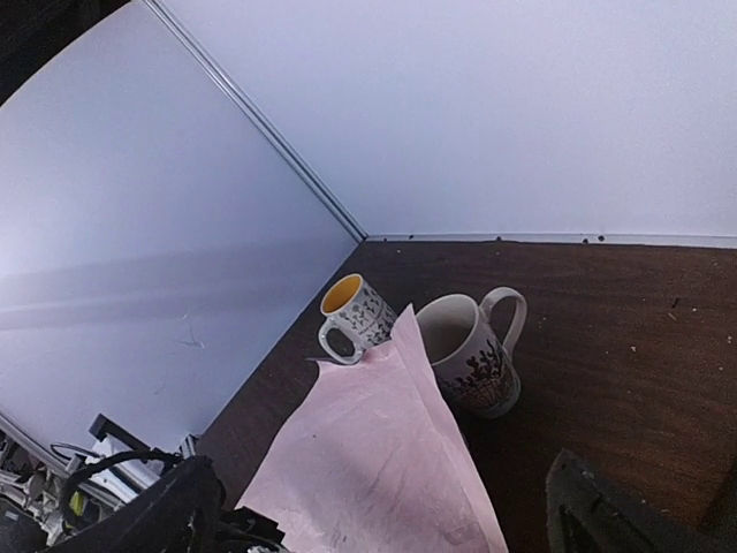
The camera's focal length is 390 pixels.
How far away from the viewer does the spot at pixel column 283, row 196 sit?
0.999 m.

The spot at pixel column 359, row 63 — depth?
0.589 m.

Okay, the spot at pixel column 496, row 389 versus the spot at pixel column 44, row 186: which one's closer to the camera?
The spot at pixel column 496, row 389.

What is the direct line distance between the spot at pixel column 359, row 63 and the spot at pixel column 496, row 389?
0.537 m.

